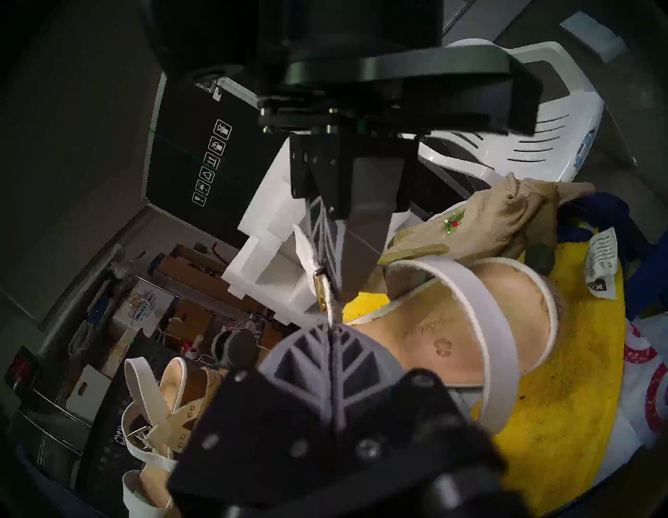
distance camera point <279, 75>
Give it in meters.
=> 0.079 meters
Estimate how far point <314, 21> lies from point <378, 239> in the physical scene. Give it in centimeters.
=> 8.1 centimeters
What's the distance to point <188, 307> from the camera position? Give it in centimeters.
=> 202.2 centimeters
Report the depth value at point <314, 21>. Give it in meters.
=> 0.062 meters
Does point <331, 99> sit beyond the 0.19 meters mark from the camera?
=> no
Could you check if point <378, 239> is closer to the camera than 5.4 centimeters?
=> no
